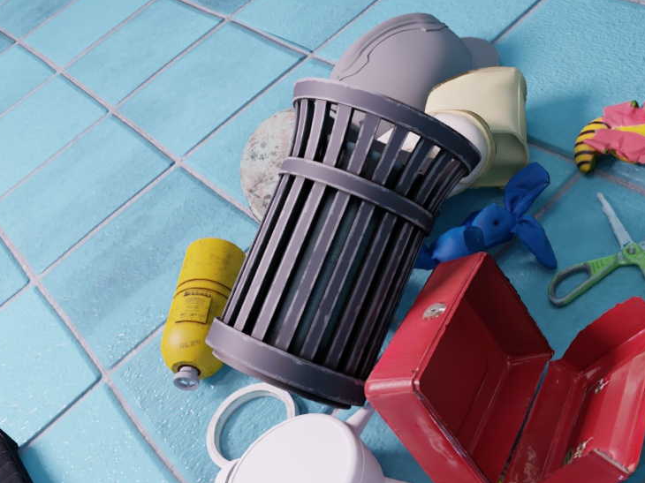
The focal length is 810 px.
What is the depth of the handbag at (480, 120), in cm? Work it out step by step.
Edges: (476, 69), (476, 188)
True size ≈ 12.6 cm
Size in pixels = 188 − 69 = 119 px
Distance from the camera = focal length × true size ÷ size in pixels = 810 × 12.6 ÷ 119 = 85.8 cm
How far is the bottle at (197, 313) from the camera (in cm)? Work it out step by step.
Edges: (215, 238), (184, 390)
True size ≈ 16.2 cm
Size in pixels = √((215 − 184)² + (390 − 238)²) = 155 px
Distance from the camera = focal length × true size ÷ size in pixels = 810 × 16.2 ÷ 155 = 84.7 cm
